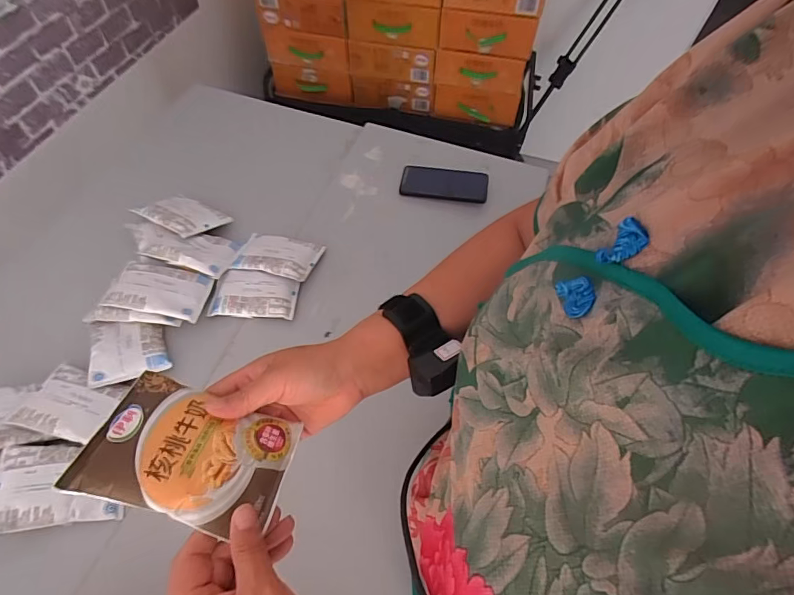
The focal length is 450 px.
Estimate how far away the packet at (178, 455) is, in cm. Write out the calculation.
Edges: (81, 449), (271, 517)
Real size across the line of sight ≈ 14.2 cm
Apparent size = √((271 - 81)² + (517 - 449)²) = 202 px
Depth = focal length · real size / apparent size = 450 · 14.2 / 202 = 31.6 cm
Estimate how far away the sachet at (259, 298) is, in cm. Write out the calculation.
Edges: (213, 292), (298, 298)
Real size across the line of sight ≈ 13.2 cm
Apparent size = √((298 - 213)² + (298 - 292)²) = 85 px
Depth = focal length · real size / apparent size = 450 · 13.2 / 85 = 69.9 cm
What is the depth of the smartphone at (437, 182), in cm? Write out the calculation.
Edges: (400, 181), (488, 189)
Real size across the line of sight ≈ 16.7 cm
Apparent size = √((488 - 400)² + (189 - 181)²) = 88 px
Depth = focal length · real size / apparent size = 450 · 16.7 / 88 = 85.4 cm
